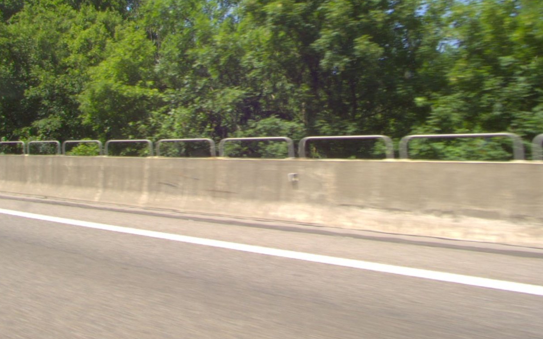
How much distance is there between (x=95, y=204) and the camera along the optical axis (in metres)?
10.7

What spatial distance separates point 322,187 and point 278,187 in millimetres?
894

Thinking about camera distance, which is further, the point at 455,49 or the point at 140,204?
the point at 455,49

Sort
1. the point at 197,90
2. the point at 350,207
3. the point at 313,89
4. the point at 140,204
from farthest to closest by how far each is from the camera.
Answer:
1. the point at 197,90
2. the point at 313,89
3. the point at 140,204
4. the point at 350,207

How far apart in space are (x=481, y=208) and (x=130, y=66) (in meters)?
16.1

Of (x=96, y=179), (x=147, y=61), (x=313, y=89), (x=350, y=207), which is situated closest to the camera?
(x=350, y=207)

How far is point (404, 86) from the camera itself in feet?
41.1

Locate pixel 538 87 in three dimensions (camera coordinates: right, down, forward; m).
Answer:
(6.20, -1.86, 10.53)

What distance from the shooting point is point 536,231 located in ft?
21.2

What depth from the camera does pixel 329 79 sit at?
1561 centimetres

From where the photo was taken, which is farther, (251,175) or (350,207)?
(251,175)

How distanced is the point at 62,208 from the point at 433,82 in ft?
33.9

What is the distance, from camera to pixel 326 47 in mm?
12108

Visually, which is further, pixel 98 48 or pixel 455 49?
pixel 98 48

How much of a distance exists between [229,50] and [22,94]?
16906 millimetres

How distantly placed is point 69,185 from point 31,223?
380 cm

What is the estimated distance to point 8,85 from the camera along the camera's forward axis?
23.5 m

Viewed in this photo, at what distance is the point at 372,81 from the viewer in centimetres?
1316

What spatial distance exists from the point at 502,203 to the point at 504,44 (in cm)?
672

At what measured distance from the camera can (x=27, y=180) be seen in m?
12.9

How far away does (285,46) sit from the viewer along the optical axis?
1469cm

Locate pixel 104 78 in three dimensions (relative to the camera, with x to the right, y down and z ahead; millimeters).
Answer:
(-7520, -3944, 18971)

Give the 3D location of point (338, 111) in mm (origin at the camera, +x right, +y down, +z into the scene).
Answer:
(2337, -1968, 15533)
